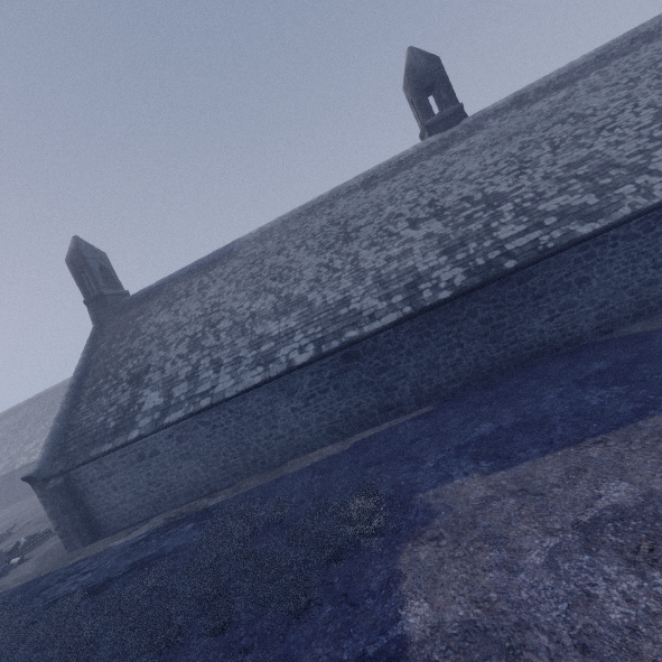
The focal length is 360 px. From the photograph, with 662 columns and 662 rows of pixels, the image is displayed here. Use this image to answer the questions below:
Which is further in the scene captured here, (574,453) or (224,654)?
(574,453)

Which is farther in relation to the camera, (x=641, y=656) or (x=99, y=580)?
(x=99, y=580)

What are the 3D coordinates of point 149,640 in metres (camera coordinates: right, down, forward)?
(-3.06, 5.20, 6.07)

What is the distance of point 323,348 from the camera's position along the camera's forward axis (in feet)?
37.3

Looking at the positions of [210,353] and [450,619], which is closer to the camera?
[450,619]

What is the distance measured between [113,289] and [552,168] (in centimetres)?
2094

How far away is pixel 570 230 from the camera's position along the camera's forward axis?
33.5 ft

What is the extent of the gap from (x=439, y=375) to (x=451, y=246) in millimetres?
4209

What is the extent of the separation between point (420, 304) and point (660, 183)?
7255 millimetres

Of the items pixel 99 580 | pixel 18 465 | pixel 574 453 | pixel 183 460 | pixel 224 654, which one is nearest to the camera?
pixel 224 654

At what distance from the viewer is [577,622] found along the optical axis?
3.83 m

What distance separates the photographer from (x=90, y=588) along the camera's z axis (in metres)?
9.71

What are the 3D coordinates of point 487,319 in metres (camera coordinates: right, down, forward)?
(4.67, -0.34, 10.70)

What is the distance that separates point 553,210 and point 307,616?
12.0 metres

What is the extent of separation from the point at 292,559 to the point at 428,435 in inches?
181

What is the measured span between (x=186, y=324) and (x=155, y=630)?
11.0 meters

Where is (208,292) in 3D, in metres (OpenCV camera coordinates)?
(-5.48, -1.72, 16.02)

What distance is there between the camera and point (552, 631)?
3.85 m

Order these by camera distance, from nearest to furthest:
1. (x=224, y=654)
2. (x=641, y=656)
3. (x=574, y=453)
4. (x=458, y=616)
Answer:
(x=641, y=656) → (x=458, y=616) → (x=224, y=654) → (x=574, y=453)

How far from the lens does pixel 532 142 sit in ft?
44.0

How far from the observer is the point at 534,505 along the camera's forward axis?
18.3 feet

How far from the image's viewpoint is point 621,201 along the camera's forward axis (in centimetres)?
1010

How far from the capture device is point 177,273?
18.4m
